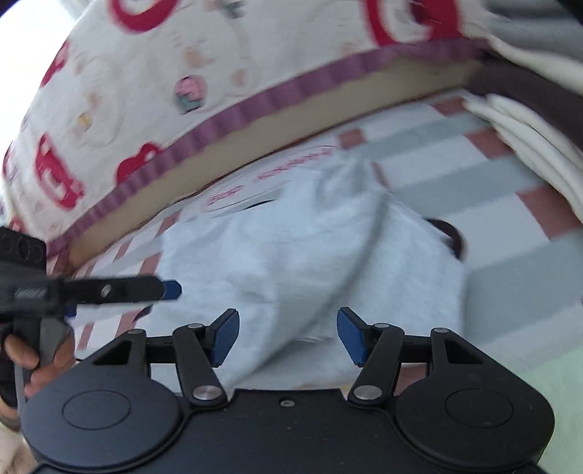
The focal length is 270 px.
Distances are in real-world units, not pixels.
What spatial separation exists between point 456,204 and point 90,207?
0.839 metres

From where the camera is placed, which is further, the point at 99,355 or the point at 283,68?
the point at 283,68

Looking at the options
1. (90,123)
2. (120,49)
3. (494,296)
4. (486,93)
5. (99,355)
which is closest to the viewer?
(99,355)

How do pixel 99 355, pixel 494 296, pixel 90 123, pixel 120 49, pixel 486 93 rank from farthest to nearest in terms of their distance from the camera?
1. pixel 90 123
2. pixel 120 49
3. pixel 486 93
4. pixel 494 296
5. pixel 99 355

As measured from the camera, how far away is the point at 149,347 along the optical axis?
0.079 m

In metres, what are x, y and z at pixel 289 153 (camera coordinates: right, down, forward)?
(0.003, -0.178, 0.471)

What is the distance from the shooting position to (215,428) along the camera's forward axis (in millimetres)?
44

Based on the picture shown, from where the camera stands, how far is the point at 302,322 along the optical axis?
0.674 ft

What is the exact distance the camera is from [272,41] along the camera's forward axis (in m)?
0.340

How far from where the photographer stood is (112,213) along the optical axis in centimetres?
63.1

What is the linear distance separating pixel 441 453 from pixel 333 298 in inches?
6.95

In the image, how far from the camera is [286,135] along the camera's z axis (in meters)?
0.473

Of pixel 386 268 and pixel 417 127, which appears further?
pixel 417 127

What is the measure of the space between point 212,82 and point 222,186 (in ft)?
0.695

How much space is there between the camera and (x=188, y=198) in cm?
57.6

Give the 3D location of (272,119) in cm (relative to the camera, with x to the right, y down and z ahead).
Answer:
(-2.8, -24.1, 44.9)

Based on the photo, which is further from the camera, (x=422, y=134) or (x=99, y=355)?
(x=422, y=134)

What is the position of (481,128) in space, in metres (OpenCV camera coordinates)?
(0.273, -0.173, 0.276)

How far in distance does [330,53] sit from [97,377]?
1.571 feet

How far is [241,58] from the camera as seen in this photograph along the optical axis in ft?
1.192

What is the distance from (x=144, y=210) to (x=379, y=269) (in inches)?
24.38

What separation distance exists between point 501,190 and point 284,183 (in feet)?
1.033

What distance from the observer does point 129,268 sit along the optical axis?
1.749 feet
